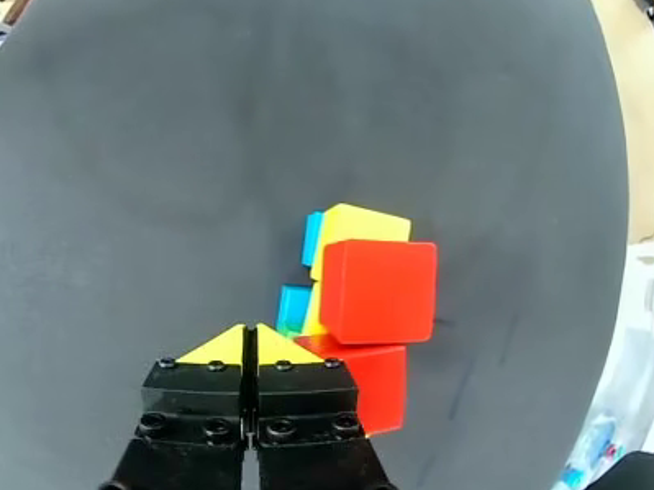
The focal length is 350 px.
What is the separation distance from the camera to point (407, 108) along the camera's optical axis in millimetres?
233

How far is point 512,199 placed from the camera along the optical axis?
0.24 m

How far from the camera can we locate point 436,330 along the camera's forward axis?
0.747 feet

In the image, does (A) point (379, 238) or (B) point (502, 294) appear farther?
(B) point (502, 294)

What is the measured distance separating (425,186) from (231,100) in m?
0.14

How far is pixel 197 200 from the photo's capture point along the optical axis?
0.662 ft

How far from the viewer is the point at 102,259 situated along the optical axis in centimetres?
18.8

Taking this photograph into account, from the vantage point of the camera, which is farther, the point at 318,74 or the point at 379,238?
the point at 318,74

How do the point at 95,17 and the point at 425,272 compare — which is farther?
the point at 95,17

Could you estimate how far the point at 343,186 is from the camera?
220 mm

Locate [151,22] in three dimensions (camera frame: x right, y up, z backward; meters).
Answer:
(-0.128, 0.170, -0.199)

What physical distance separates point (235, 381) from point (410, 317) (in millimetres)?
52

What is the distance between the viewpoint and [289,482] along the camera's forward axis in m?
0.05

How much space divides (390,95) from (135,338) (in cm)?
24.0

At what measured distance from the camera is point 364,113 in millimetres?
226

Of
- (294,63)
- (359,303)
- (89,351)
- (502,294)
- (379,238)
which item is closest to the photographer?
(359,303)

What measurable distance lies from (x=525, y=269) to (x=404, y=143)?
0.460 feet

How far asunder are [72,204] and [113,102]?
0.08 m

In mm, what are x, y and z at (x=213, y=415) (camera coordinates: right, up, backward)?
(-23, -38, -66)

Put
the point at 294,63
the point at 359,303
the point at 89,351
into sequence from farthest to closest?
the point at 294,63 > the point at 89,351 > the point at 359,303

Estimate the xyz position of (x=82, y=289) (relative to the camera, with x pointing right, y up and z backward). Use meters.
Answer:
(-0.156, -0.034, -0.184)

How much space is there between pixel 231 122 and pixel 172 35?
0.09 metres

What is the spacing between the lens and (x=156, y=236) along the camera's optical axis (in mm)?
196
